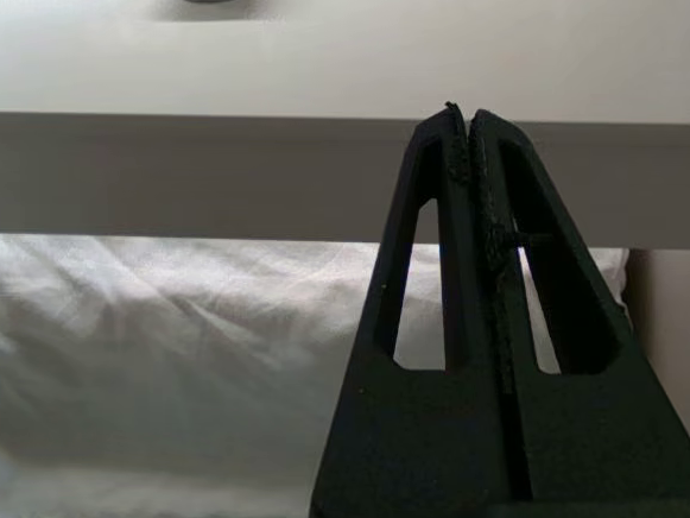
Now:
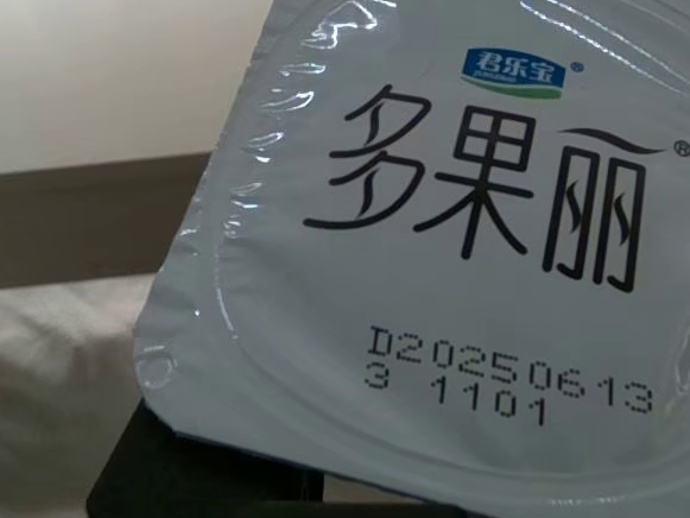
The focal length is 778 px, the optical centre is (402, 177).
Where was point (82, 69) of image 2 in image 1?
[152, 21]
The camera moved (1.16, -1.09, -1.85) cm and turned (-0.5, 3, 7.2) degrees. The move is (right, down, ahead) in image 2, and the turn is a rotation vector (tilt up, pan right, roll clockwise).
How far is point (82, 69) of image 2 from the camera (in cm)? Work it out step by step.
Match in image 1: (152, 21)
Lens distortion: small
Corrected for the turn = (152, 21) rotated by (0.5, -3, -7.2) degrees = (87, 47)
Disparity in y = 47 − 69 = -22 px
Pixels from centre = 47 − 177 = -130 px
Depth = (focal length × move down − pixels from centre × move ahead) ÷ disparity = (778 × (-1.09) − (-130) × (-1.85)) ÷ (-22) = (-848.02 − 240.5) ÷ (-22) = -1088.52 ÷ (-22) = 49.5 cm
